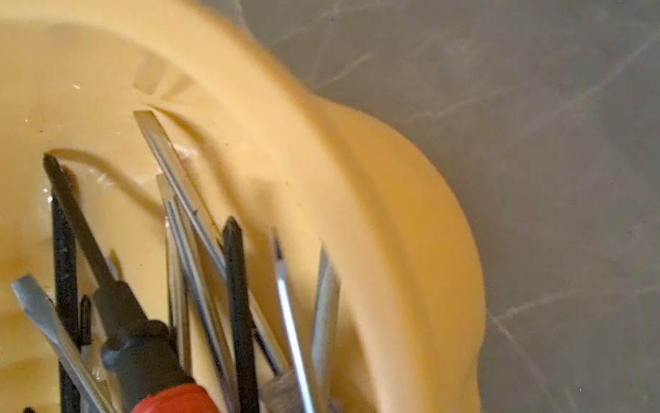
Distance (the spot at pixel (52, 256), the spot at pixel (647, 183)) (millimetres): 167
the spot at pixel (647, 183) vs the spot at pixel (231, 386) farther: spot at pixel (231, 386)
the spot at pixel (240, 342) depth (from camera) (millimetres): 126
depth to the spot at pixel (65, 175) (millimetres): 155
the spot at pixel (119, 372) depth value (millimetres): 133
